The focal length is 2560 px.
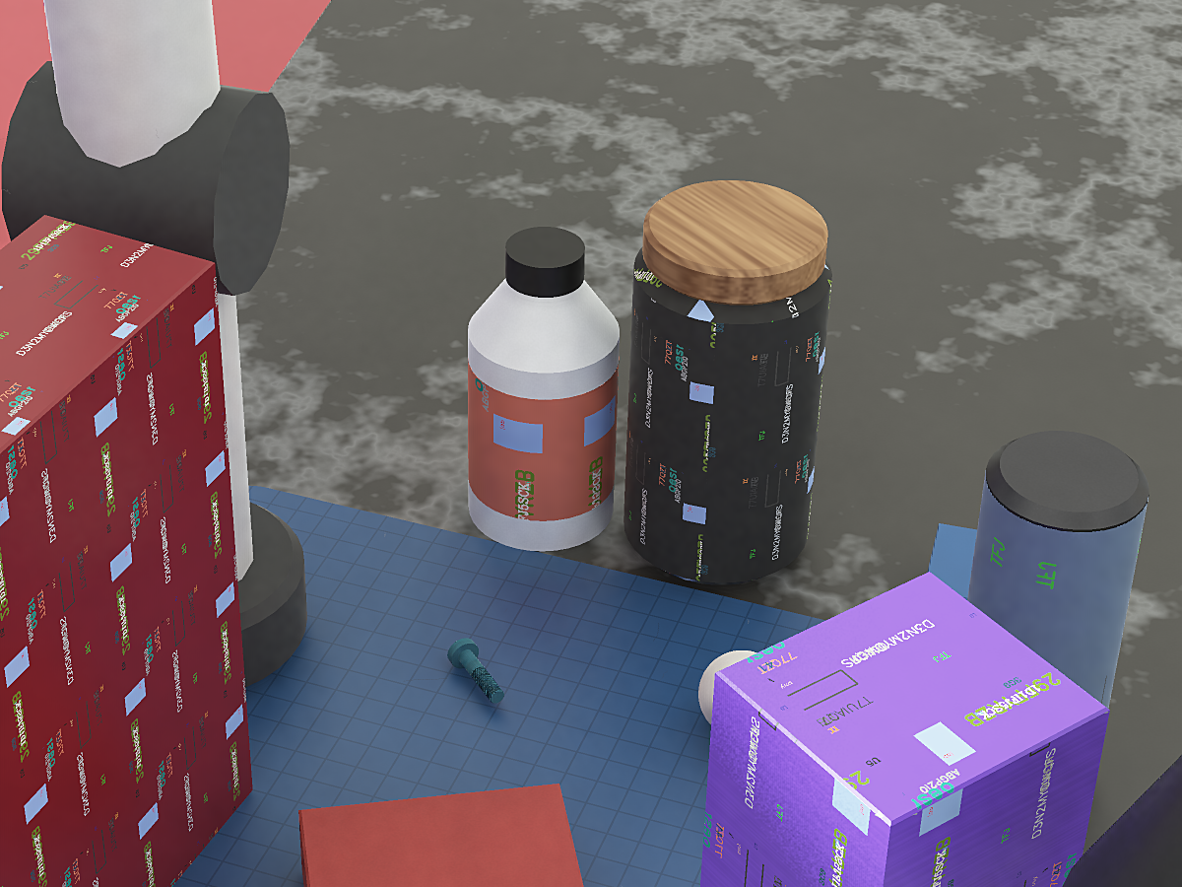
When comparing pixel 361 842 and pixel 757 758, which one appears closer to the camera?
pixel 757 758

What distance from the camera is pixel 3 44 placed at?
3240 mm

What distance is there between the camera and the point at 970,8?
1.415 m

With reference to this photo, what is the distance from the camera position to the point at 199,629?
826mm

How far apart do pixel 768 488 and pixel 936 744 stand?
347mm

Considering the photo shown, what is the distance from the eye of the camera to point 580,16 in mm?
1395

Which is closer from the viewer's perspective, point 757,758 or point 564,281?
point 757,758

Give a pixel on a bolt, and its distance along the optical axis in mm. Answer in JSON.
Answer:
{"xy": [469, 661], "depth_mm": 944}

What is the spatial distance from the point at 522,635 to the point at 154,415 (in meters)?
0.247

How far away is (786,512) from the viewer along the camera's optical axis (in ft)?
3.218

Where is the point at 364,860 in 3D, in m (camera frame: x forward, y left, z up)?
(0.831, 0.073, -0.135)

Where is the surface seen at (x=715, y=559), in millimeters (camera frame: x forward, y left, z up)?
(982, -48, -44)

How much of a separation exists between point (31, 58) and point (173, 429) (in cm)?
254.9

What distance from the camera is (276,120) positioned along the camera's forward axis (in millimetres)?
855

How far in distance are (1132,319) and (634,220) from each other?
23.8cm

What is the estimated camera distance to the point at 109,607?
768 millimetres

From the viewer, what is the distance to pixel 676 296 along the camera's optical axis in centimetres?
92.7

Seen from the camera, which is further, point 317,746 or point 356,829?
point 317,746

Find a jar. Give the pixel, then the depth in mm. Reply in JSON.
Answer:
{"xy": [725, 380], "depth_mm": 934}
